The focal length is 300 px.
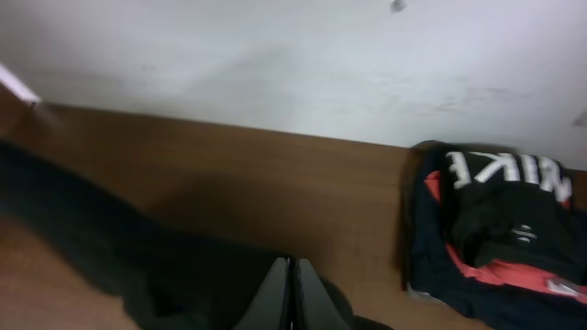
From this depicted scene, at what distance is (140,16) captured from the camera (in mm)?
574

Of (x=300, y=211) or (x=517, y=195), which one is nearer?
(x=517, y=195)

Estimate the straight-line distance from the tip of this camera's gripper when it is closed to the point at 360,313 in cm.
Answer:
49.1

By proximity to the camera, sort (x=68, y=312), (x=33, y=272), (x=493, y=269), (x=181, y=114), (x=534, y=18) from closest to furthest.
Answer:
(x=534, y=18) < (x=493, y=269) < (x=68, y=312) < (x=33, y=272) < (x=181, y=114)

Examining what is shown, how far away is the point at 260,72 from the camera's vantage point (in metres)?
0.620

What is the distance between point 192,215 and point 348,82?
436 millimetres

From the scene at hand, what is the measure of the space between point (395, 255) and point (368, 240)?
0.056 metres

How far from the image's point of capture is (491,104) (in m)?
0.542

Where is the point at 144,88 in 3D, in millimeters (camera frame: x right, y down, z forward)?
(-376, -195, 762)

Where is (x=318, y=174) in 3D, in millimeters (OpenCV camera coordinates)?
(64, 24, 684)

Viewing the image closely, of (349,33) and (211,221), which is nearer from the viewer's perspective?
(349,33)

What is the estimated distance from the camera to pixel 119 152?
78.7 centimetres

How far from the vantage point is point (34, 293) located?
59.5cm

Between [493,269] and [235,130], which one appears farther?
[235,130]

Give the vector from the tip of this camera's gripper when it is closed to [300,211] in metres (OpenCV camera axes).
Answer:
(0.021, 0.066, 0.542)

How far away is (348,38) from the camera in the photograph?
50.5 centimetres

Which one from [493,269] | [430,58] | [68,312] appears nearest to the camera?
[493,269]

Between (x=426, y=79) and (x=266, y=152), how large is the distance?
0.385m

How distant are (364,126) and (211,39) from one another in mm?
370

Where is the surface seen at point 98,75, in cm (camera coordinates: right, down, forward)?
(-49.9, -23.0, 76.6)

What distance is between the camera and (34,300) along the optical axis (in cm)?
58.8

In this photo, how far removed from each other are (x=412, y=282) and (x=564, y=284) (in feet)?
0.676

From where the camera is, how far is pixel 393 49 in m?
0.500

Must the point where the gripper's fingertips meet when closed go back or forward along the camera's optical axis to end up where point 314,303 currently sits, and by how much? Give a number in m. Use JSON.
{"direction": "back", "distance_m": 0.031}

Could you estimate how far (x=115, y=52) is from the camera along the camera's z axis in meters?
0.678

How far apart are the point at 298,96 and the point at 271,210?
0.253m

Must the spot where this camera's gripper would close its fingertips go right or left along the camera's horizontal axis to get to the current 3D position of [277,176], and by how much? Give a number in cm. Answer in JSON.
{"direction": "left", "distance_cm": 3.1}
